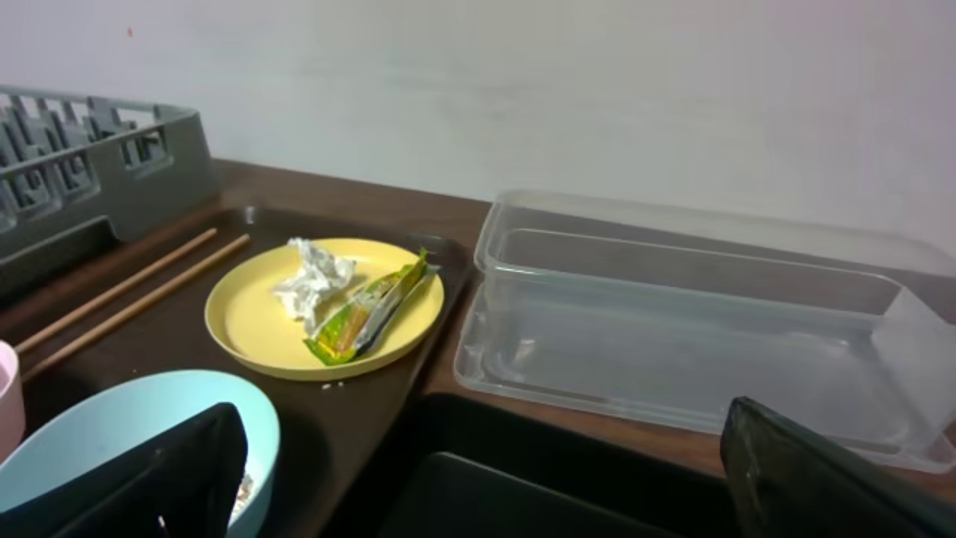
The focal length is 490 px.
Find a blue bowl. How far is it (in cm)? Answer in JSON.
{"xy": [144, 405], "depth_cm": 25.9}
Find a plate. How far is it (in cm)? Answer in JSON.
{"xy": [254, 329], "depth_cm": 37.7}
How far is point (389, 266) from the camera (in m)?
0.457
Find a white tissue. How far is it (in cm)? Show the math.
Position in the image: (326, 271)
Endpoints: (293, 318), (324, 250)
Size in the image = √((324 - 293)² + (318 - 250)²) = 75 px
True size ≈ 6.3 cm
Depth = focal length × true size / size in the image = 490 × 6.3 / 75 = 41.2 cm
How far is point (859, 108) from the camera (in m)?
0.475
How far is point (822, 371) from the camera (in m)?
0.370
